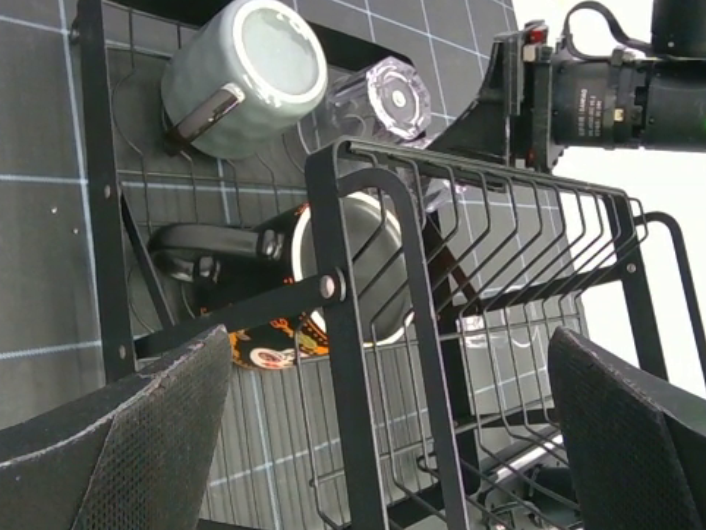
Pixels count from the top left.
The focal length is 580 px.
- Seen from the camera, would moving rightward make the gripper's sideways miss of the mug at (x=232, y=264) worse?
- yes
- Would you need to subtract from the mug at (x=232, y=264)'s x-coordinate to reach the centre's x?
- no
